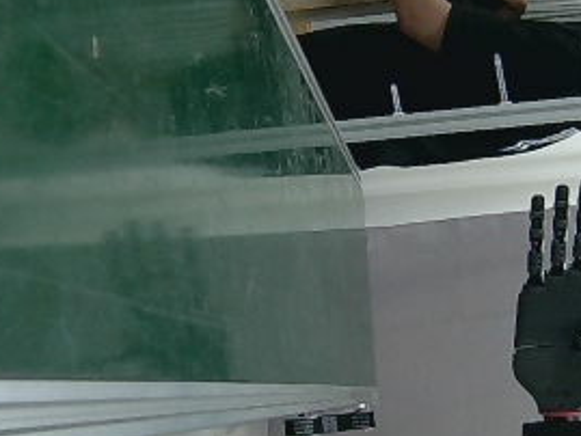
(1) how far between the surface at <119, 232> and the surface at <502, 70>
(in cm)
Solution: Around 151.5 centimeters
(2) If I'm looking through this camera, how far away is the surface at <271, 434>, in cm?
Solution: Around 156.4 centimeters
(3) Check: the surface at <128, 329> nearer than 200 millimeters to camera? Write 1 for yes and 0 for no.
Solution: 0
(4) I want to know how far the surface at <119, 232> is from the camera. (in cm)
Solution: Around 32.0 centimeters
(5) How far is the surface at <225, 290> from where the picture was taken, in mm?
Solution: Around 462 millimeters
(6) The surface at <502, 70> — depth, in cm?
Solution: Around 174.8 centimeters
